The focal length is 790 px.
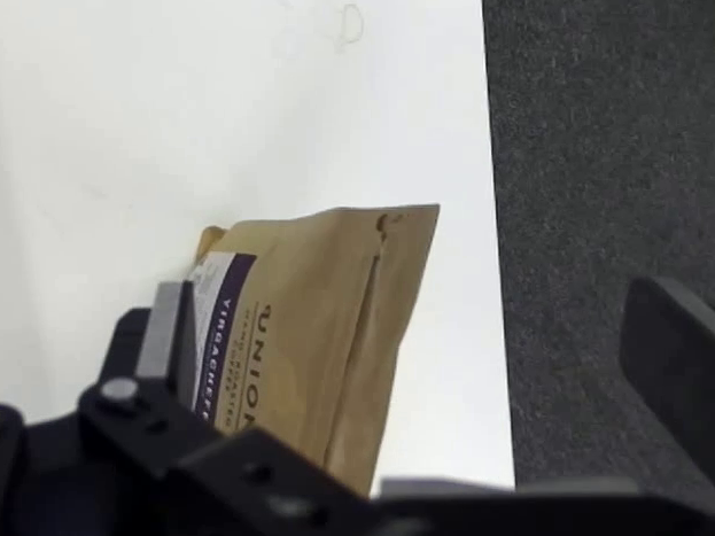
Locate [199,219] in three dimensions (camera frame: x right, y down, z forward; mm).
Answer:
(-82, -25, 396)

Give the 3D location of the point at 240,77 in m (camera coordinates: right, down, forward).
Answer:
(-0.061, -0.100, 0.402)

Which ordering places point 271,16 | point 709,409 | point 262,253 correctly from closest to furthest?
point 709,409
point 262,253
point 271,16

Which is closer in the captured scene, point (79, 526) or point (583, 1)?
point (79, 526)

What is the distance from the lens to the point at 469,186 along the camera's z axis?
1.639 feet

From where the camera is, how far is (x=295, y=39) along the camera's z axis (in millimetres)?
419

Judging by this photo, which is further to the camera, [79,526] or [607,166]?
[607,166]

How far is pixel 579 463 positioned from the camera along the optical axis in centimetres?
172.6

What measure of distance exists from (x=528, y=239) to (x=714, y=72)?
685 mm

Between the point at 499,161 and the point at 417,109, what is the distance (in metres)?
1.10

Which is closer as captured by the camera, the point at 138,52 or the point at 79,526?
the point at 79,526

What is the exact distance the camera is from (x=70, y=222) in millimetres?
357

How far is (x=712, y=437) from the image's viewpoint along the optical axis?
0.14m

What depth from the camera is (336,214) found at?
0.27 metres

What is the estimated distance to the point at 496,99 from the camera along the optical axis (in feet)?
4.99

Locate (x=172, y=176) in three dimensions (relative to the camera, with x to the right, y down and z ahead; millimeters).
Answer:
(-93, -46, 385)

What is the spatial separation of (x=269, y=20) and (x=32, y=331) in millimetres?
201

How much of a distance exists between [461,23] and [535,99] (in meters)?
1.14

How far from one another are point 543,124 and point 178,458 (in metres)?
1.57

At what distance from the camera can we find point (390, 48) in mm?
456

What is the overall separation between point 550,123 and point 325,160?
125.2 cm

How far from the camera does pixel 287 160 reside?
0.42m

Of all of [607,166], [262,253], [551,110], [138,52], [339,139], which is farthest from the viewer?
[607,166]
